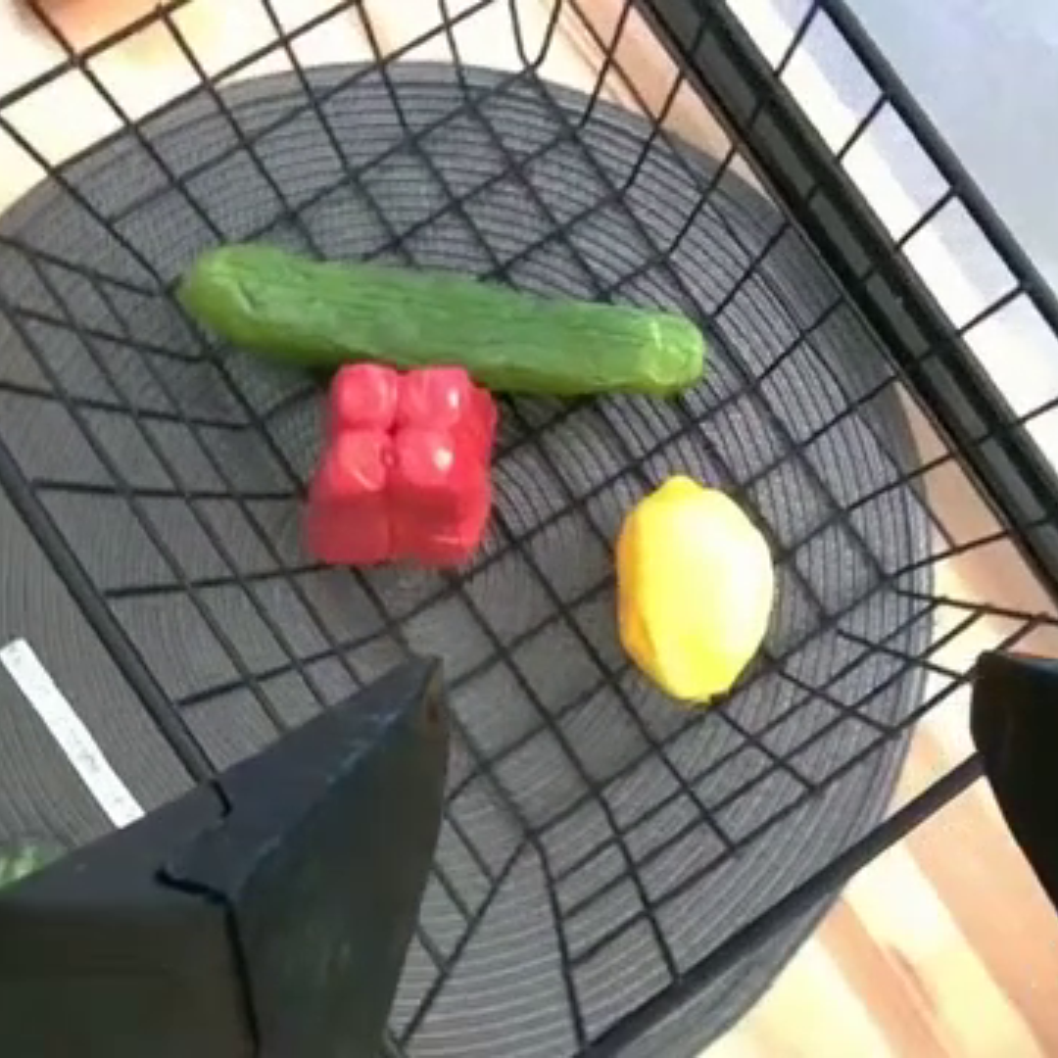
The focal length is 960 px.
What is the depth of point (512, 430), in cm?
33.9
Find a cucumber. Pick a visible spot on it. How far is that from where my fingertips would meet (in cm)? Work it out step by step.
Where the fingertips would meet: at (719, 694), depth ≈ 10.9 cm
Cucumber: at (318, 312), depth ≈ 30.0 cm
Forward = object depth − fingertip depth = 30.0 − 10.9 = 19.1 cm
Right of the fingertips ≈ -10.8 cm
Down from the fingertips ≈ -8.8 cm
Total distance = √(forward² + right² + down²) = √(19.1² + (-10.8)² + (-8.8)²) = 23.6 cm
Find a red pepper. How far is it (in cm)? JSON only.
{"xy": [404, 474], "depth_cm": 26.8}
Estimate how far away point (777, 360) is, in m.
0.335
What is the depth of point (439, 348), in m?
0.302
